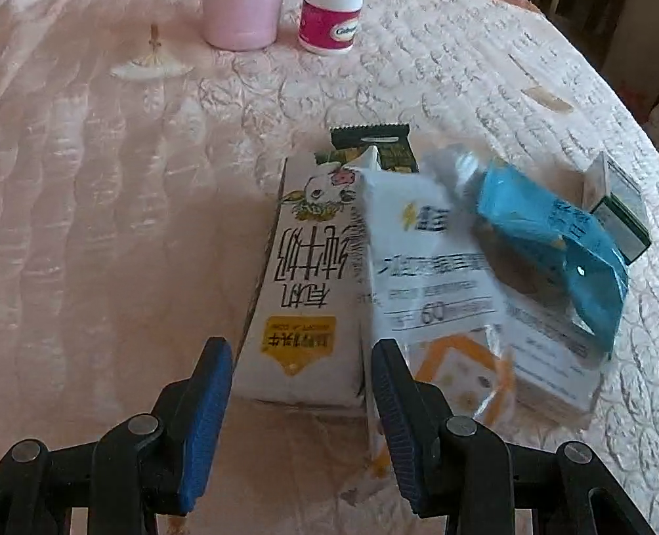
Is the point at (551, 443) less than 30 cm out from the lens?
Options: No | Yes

Yes

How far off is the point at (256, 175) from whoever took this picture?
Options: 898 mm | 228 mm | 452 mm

228 mm

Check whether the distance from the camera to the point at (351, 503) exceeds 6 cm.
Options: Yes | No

Yes

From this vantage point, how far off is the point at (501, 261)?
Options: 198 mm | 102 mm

198 mm

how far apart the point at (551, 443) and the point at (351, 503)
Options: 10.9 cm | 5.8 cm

10.9 cm

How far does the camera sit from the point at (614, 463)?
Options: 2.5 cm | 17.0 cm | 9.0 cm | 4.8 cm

17.0 cm

